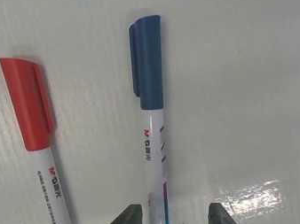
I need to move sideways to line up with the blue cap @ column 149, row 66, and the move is 0.012 metres to the left.
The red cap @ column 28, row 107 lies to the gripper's left.
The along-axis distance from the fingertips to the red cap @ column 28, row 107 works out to 0.035 metres.
